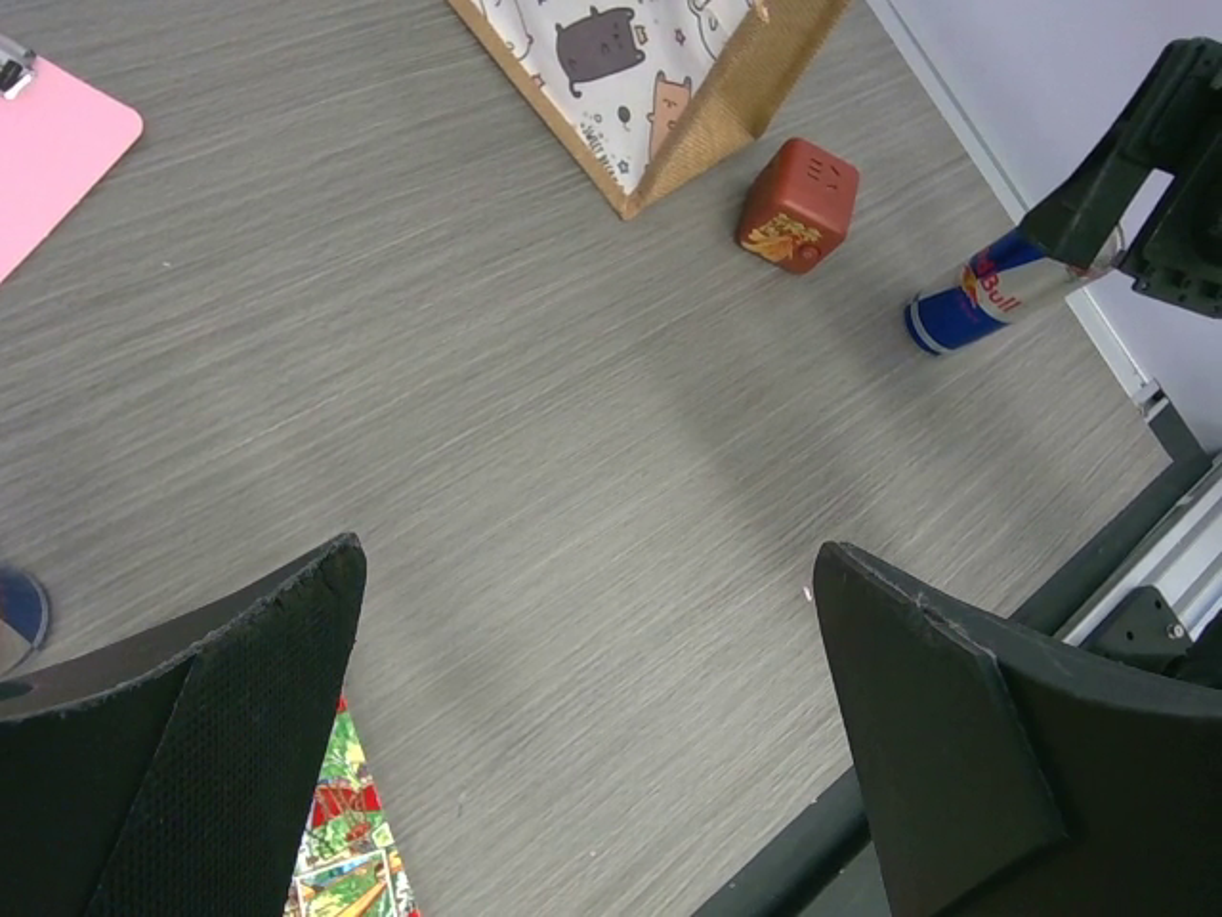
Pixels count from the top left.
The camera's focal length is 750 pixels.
The distance between the camera and the Red Bull can comes out to 45 cm.
A gripper closing on the red cube needs an opening of about 7 cm.
From the red cube at pixel (799, 201) to the Red Bull can at pixel (1007, 277) it is 13 cm.
